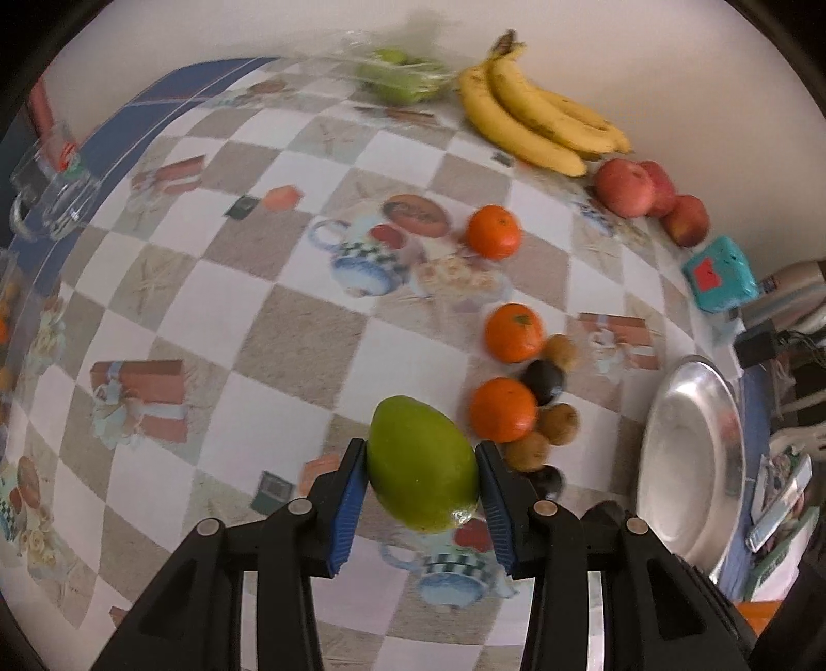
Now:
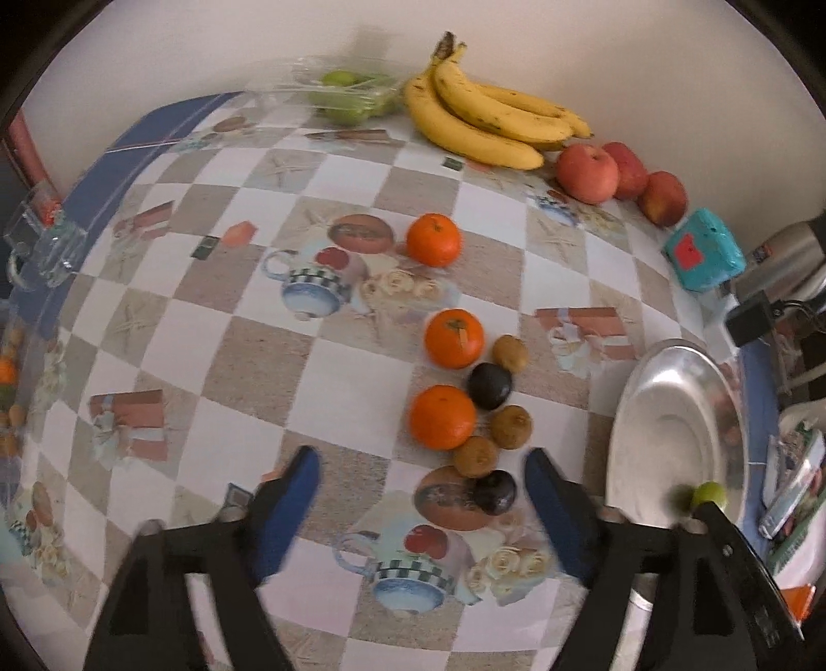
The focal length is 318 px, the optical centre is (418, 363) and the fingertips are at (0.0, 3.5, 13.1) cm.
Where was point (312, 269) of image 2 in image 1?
[365, 244]
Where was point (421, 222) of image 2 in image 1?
[483, 213]
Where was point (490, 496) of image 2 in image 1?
[541, 490]
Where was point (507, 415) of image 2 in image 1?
[559, 412]
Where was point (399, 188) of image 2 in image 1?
[453, 174]
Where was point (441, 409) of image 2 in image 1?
[509, 402]
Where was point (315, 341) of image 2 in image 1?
[368, 320]
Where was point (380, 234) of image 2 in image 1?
[436, 218]
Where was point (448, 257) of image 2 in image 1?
[509, 252]
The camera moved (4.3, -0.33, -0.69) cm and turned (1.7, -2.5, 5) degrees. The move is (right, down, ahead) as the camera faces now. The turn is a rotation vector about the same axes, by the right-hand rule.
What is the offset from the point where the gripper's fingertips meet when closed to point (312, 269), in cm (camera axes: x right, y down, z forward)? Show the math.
In image 1: (365, 244)
Lens distortion: too large to triangulate
Estimated depth ≈ 21.0 cm
Right of the camera ≈ -7.6 cm
Down from the camera ≈ -6.7 cm
From the fingertips = (right, down, depth) - fingertips = (-7.6, -6.7, 21.0) - (0.0, 3.5, 13.1) = (-7.6, -10.2, 7.9) cm
If I closed now, would that point be between the fingertips? no
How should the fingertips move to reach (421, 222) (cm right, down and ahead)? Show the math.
In image 1: (483, 213)
Lens distortion: too large to triangulate
Estimated depth ≈ 20.0 cm
Right of the camera ≈ 0.2 cm
Down from the camera ≈ -9.5 cm
From the fingertips = (right, down, depth) - fingertips = (0.2, -9.5, 20.0) - (0.0, 3.5, 13.1) = (0.2, -13.0, 6.9) cm
If I closed now, would that point be between the fingertips? no
